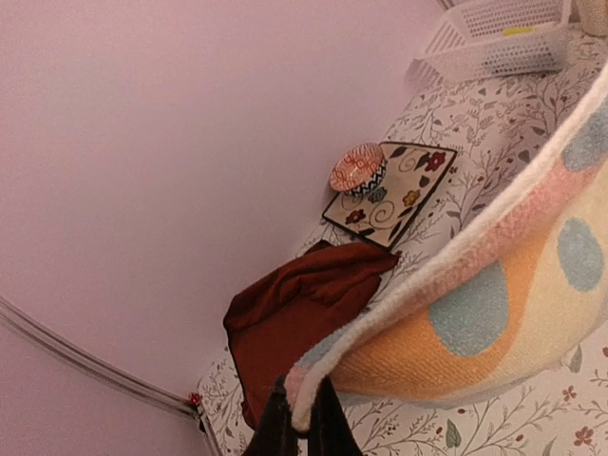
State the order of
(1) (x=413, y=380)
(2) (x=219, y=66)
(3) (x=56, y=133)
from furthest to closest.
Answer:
1. (2) (x=219, y=66)
2. (3) (x=56, y=133)
3. (1) (x=413, y=380)

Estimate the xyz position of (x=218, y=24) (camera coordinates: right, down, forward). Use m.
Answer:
(-0.147, -0.355, 0.490)

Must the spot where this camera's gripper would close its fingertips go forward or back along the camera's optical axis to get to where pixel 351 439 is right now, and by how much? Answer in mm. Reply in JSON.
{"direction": "back", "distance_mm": 34}

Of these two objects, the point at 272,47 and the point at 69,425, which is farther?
the point at 272,47

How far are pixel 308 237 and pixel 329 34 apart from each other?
42.2 cm

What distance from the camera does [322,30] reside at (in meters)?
0.579

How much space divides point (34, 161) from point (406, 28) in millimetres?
832

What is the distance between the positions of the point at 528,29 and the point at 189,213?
2.459 ft

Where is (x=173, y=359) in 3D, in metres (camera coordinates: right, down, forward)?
(-0.256, 0.272, 0.575)

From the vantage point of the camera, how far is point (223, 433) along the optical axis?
1.535 feet

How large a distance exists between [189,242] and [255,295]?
0.159 m

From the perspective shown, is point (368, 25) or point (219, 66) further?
point (368, 25)

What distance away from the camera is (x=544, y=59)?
1.347 feet

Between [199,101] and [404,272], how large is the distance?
1.411ft

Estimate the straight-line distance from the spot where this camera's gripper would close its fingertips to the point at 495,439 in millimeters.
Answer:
277

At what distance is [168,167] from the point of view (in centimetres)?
50.9

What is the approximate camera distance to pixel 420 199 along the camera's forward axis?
1.588 ft

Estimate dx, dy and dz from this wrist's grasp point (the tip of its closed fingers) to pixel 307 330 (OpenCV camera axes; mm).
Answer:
(9, 112, 386)

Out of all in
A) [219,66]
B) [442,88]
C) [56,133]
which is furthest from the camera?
[442,88]

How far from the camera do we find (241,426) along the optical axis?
0.455m

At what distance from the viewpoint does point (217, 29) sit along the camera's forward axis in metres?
0.492

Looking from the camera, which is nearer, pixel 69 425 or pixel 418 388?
pixel 418 388

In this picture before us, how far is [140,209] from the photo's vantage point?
0.500 m

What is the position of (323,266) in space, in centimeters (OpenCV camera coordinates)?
(3.6, 7.0, 52.4)

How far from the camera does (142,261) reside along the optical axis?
51.7cm

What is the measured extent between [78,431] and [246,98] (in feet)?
2.028

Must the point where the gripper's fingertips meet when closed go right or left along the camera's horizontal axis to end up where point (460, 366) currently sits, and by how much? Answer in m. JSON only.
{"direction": "right", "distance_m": 0.053}
